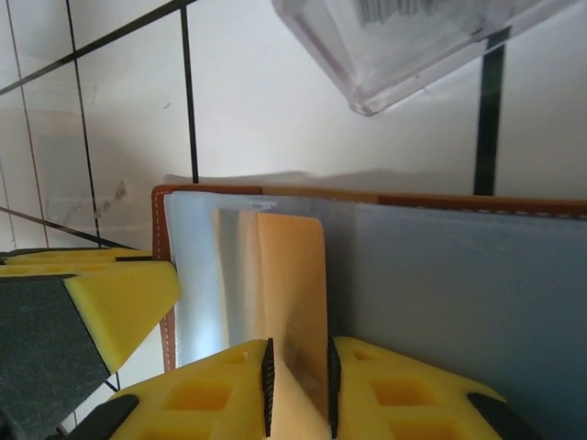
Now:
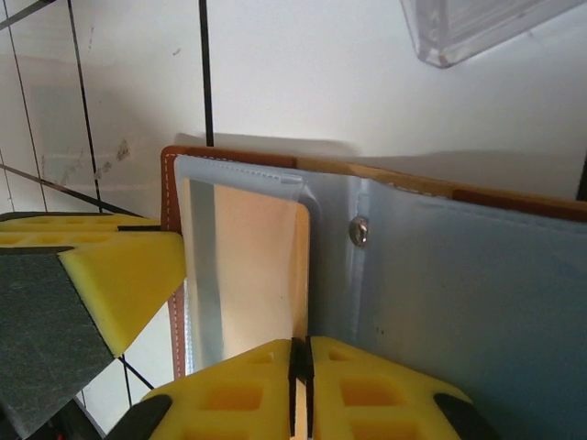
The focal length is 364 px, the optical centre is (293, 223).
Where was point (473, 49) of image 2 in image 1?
[389, 101]
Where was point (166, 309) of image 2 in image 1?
[159, 336]
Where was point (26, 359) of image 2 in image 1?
[29, 376]
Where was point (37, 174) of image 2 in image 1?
[40, 216]
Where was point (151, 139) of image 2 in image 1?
[145, 181]
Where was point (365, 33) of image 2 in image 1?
[311, 90]
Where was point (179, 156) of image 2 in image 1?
[167, 193]
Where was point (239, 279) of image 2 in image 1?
[221, 299]
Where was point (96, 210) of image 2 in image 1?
[95, 245]
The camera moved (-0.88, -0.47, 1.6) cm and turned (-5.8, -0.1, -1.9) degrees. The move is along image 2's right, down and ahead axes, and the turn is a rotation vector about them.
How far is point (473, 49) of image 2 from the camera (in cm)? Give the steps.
Same point in image 1: (389, 101)
Lens distortion: small
Without the rotation = (389, 101) rotated by (5.8, 0.1, 1.9) degrees = (398, 62)
Parallax in x = 398 - 473 = -75 px
Pixels from centre = 398 - 293 = 105 px
Depth = (focal length × move right - pixels from centre × move ahead) / parallax = (364 × (-0.88) - 105 × 1.6) / (-75) = (-320.32 - 168) / (-75) = -488.32 / (-75) = 6.5 cm
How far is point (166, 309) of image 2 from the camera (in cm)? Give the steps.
Same point in image 1: (159, 336)
Lens distortion: small
Without the rotation = (159, 336) rotated by (5.8, 0.1, 1.9) degrees = (160, 292)
Parallax in y = 292 - 309 = -17 px
Pixels from centre = 292 - 223 = 69 px
Depth = (focal length × move down - pixels from centre × move ahead) / parallax = (364 × (-0.47) - 69 × 1.6) / (-17) = (-171.08 - 110.4) / (-17) = -281.48 / (-17) = 16.6 cm
